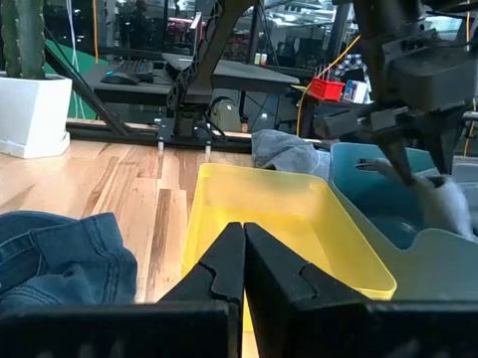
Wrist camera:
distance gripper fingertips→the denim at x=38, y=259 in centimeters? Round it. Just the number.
27

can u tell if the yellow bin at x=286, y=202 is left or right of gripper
right

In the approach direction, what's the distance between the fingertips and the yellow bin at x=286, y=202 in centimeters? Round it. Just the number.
36

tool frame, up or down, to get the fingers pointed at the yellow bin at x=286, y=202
down

